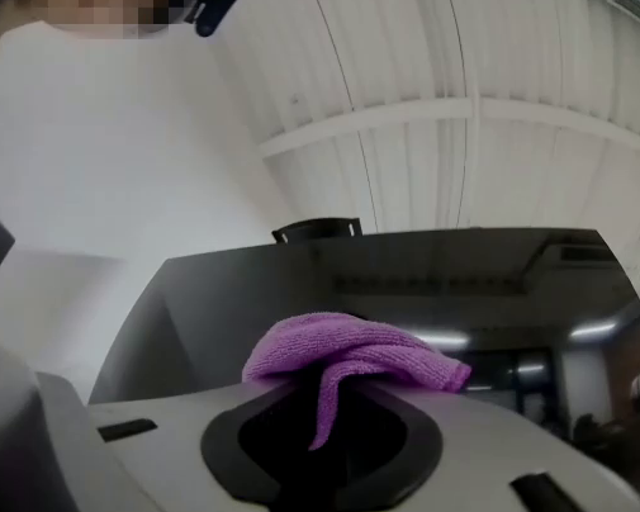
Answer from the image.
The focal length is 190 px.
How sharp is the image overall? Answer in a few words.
Somewhat soft and slightly blurry

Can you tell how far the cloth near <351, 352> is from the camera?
The depth is 4 inches.

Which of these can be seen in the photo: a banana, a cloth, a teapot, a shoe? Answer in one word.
Cloth

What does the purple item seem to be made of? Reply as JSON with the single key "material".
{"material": "fabric"}

